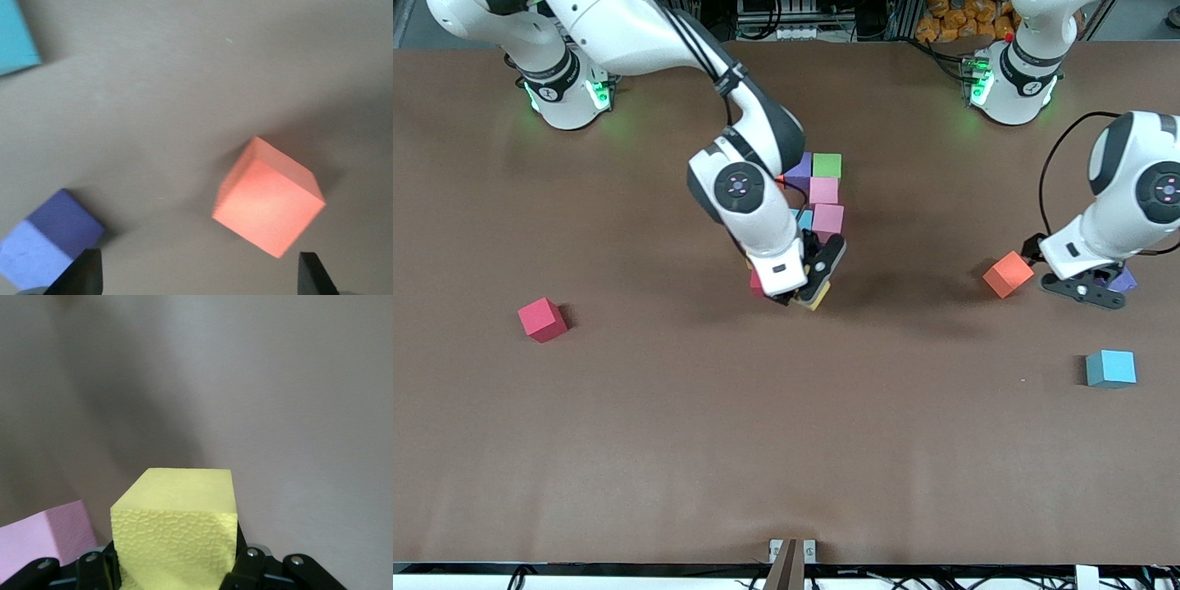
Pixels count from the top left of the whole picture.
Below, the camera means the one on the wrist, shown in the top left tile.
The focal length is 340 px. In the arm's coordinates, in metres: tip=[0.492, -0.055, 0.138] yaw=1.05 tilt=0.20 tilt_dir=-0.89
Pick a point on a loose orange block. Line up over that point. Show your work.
Loose orange block: pixel (269, 197)
Spot straight below the gripper: (221, 167)
Error right in the picture ≈ 0.040 m
Error up in the picture ≈ -0.003 m
Picture right, in the arm's axes = (cos(yaw), sin(yaw)) = (cos(1.05), sin(1.05)) = (0.498, 0.867)
Picture up, in the arm's axes = (-sin(yaw), cos(yaw)) = (-0.867, 0.498)
Move = error right × picture right + error up × picture up = 0.040 × (0.498, 0.867) + (-0.003) × (-0.867, 0.498) = (0.023, 0.033) m
Target = tip + move = (0.492, -0.055) + (0.023, 0.033) = (0.515, -0.022) m
Distance to move = √(0.023² + 0.033²) = 0.040 m
Lined up already (within 0.02 m)? 0.040 ≥ 0.02, so no
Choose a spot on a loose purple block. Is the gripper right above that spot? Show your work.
Loose purple block: pixel (44, 238)
Spot straight below the gripper: (221, 167)
Error right in the picture ≈ -0.143 m
Error up in the picture ≈ -0.044 m
Picture right, in the arm's axes = (cos(yaw), sin(yaw)) = (cos(1.05), sin(1.05)) = (0.498, 0.867)
Picture up, in the arm's axes = (-sin(yaw), cos(yaw)) = (-0.867, 0.498)
Move = error right × picture right + error up × picture up = -0.143 × (0.498, 0.867) + (-0.044) × (-0.867, 0.498) = (-0.033, -0.146) m
Target = tip + move = (0.492, -0.055) + (-0.033, -0.146) = (0.459, -0.201) m
Distance to move = √((-0.033)² + (-0.146)²) = 0.150 m
Lined up (within 0.02 m)? 0.150 ≥ 0.02, so no
